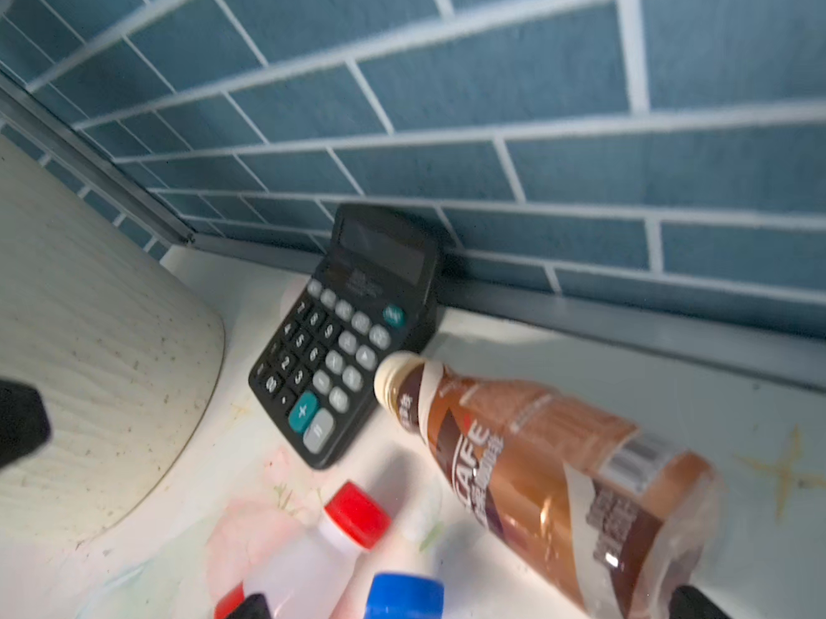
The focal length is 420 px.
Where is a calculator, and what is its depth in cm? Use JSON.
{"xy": [364, 310], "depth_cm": 27.0}
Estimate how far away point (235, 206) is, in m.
0.426
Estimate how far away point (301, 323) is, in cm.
30.1
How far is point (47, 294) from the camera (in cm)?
24.9
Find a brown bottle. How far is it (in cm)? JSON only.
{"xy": [601, 502], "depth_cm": 11.7}
